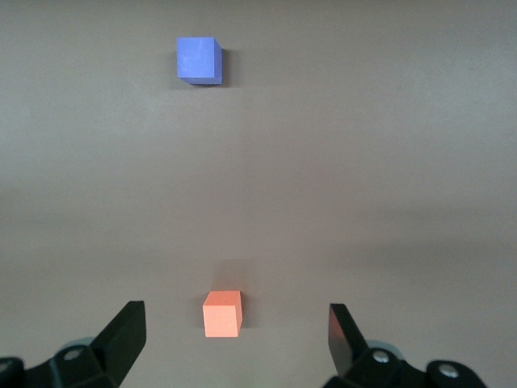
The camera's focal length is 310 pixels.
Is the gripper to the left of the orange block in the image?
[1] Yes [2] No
2
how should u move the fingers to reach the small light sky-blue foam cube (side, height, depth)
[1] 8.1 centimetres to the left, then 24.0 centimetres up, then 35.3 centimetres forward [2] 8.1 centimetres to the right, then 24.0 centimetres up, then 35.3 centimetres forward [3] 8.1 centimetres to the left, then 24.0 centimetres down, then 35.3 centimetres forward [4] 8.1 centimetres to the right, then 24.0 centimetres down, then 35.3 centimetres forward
1
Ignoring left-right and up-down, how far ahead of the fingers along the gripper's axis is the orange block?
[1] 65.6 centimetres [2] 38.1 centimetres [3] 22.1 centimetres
2
